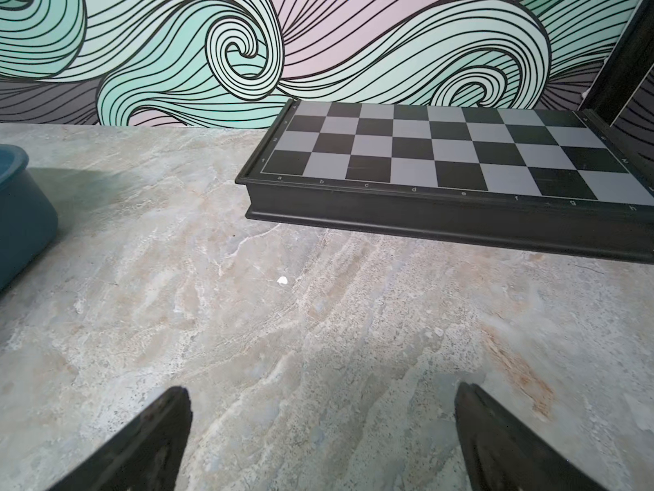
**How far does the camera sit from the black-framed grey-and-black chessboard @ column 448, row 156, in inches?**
approx. 10.7in

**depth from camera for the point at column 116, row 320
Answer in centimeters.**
approx. 19.6cm

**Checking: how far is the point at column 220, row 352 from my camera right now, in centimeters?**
approx. 18.1cm

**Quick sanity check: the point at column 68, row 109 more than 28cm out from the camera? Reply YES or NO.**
YES

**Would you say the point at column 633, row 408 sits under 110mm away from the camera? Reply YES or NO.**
NO

